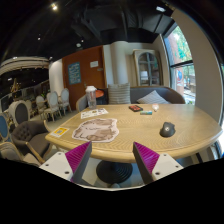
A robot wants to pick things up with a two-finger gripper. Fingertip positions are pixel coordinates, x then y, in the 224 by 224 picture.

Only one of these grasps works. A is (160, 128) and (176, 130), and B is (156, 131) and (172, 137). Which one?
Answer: A

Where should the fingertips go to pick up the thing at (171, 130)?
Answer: [[160, 128], [174, 134]]

